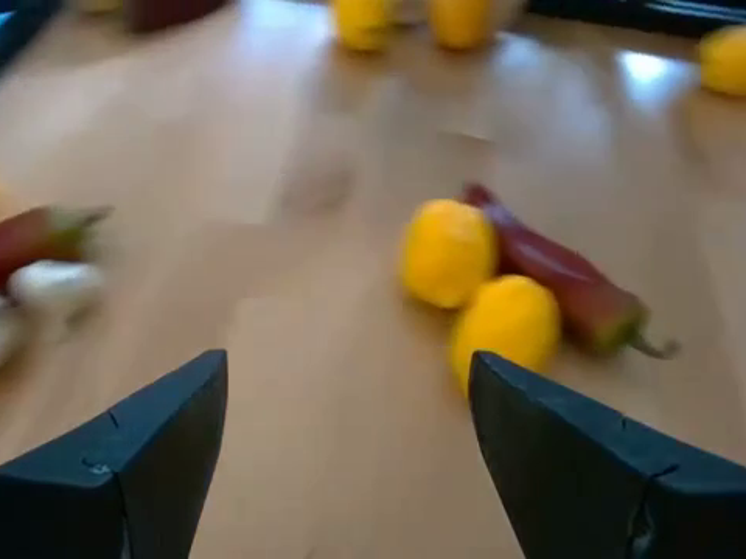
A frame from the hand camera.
(1) In a left-to-right scan of the image, is the pepper located at (605, 312) met before or after the midpoint?
Solution: After.
(2) For the pepper located at (605, 312) to be kept by the crop, which half of the frame should be trimmed off, left or right?
Solution: Left.
